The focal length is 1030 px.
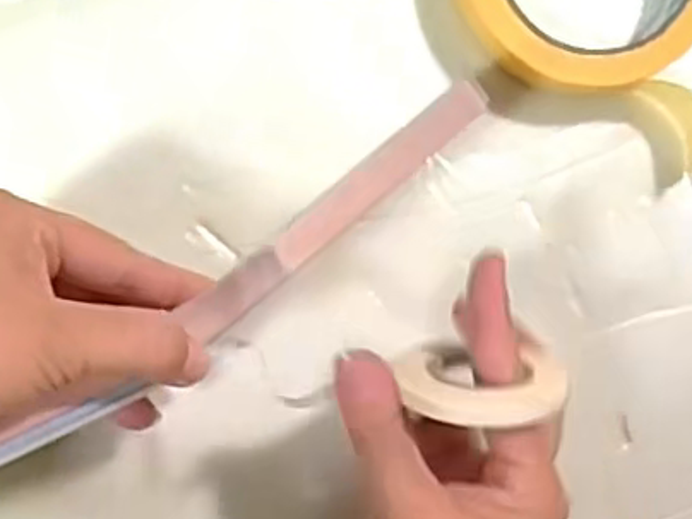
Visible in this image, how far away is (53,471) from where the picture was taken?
1.248 ft

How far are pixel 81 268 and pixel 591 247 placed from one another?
0.641 feet

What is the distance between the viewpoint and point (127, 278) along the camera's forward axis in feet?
1.086

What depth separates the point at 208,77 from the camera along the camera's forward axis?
1.285 feet

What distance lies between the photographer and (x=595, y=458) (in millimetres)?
402

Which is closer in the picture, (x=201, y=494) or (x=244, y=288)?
(x=244, y=288)

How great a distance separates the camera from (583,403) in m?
0.400

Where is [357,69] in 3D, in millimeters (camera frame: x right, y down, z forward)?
(5, -72, 396)

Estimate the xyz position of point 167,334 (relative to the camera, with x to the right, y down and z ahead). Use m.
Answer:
(-0.051, 0.022, 0.294)

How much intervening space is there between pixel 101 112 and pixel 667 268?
22.5cm

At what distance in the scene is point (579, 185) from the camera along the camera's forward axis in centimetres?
40.2

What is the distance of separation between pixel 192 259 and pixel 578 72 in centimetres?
15.7

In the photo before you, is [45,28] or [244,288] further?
[45,28]

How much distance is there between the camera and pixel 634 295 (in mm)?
402

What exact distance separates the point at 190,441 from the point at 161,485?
0.020 m

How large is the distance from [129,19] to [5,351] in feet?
0.532

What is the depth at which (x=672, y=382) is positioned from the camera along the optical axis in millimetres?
402

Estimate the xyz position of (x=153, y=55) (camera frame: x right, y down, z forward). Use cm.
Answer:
(-7.1, -7.5, 38.9)

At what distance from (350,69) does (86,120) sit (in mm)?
99

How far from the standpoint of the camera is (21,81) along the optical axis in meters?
0.382

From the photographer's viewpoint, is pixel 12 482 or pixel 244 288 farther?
pixel 12 482
